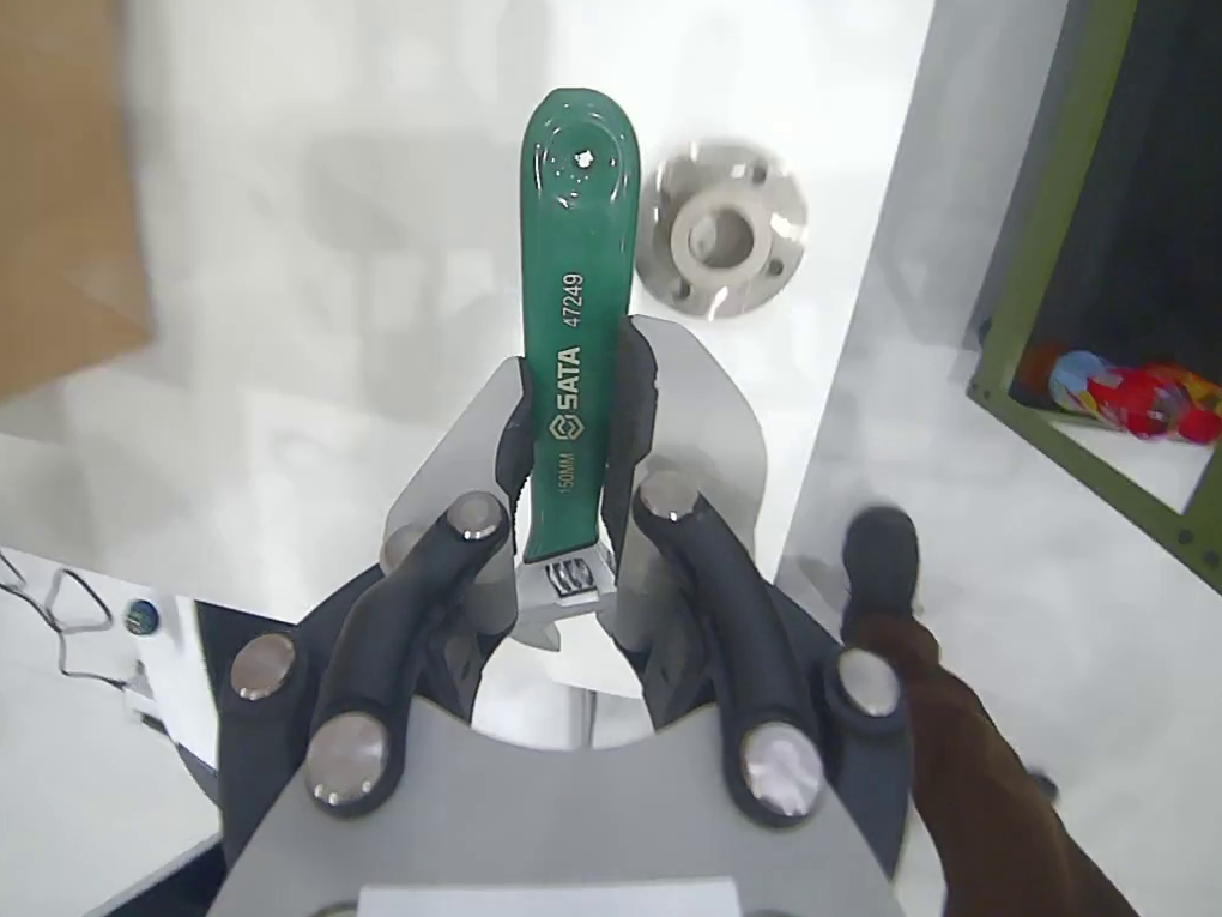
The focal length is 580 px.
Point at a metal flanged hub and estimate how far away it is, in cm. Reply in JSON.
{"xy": [725, 217], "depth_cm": 16.6}
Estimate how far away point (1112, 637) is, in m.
0.874
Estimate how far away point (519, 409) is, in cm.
11.2
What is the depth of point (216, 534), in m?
0.276
